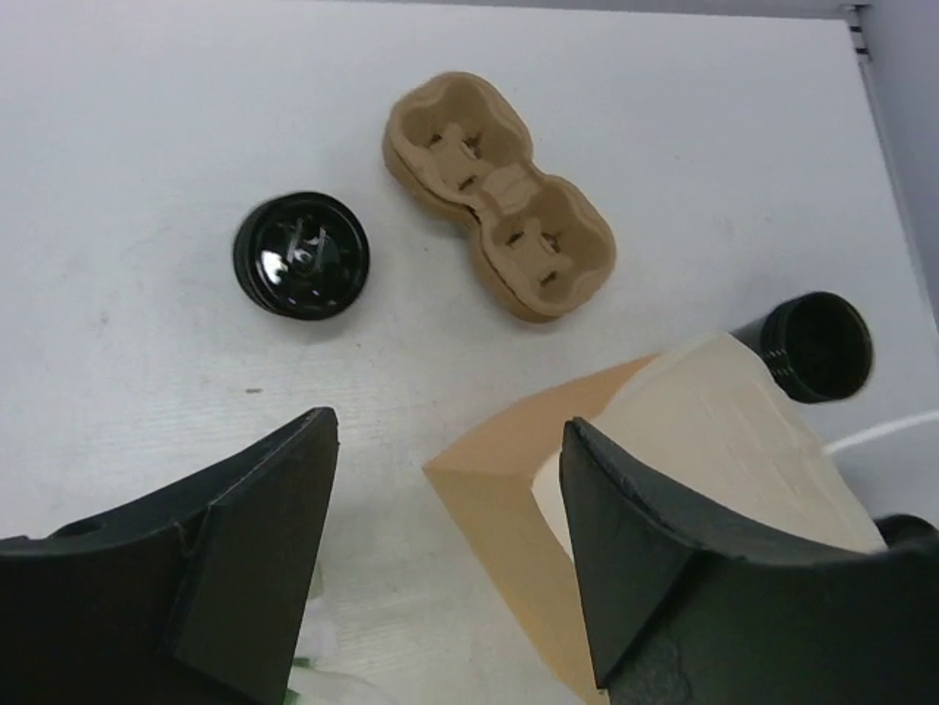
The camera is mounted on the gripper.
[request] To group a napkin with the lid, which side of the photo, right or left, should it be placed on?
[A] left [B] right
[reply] A
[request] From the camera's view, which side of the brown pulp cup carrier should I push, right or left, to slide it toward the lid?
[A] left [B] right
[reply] B
